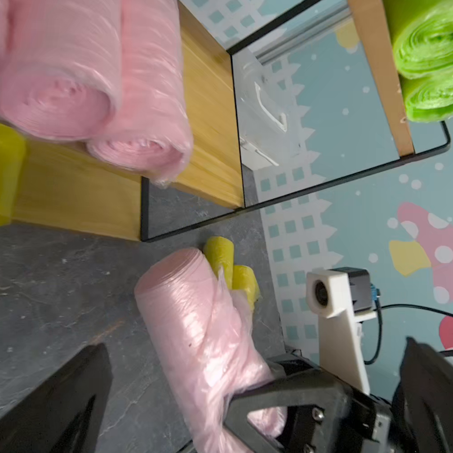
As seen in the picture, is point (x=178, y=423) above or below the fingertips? Below.
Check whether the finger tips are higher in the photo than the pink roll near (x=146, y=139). No.
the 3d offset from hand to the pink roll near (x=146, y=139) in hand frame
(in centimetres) Left 6 centimeters, then up 4 centimeters, then forward 10 centimeters.
